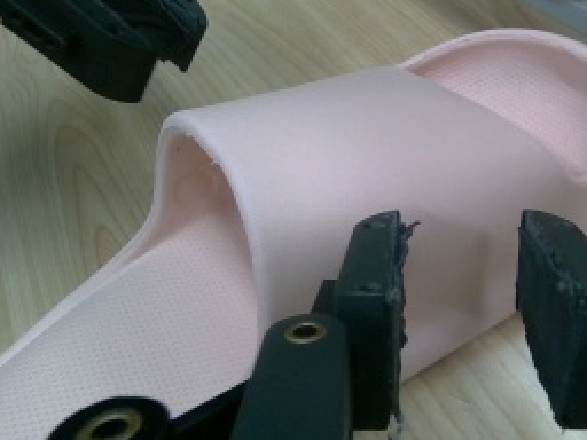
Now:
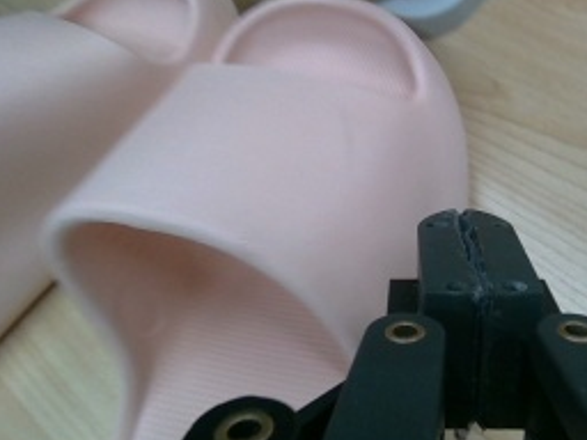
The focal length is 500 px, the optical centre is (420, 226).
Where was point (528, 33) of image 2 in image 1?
out of view
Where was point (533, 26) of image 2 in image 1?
out of view
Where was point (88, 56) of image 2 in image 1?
[496, 150]
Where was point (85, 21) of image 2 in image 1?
[422, 81]
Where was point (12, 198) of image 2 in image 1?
hidden
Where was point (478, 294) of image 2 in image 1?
on the gripper
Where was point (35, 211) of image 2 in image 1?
hidden
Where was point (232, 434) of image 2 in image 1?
on the gripper
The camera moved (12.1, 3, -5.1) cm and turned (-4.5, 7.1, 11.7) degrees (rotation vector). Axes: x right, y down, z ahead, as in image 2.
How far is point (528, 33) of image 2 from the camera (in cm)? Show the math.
Match in image 1: out of view, so can't triangulate
Depth by eye ≈ 21.5 cm
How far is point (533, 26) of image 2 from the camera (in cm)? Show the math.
Match in image 1: out of view, so can't triangulate
Depth by eye ≈ 21.7 cm
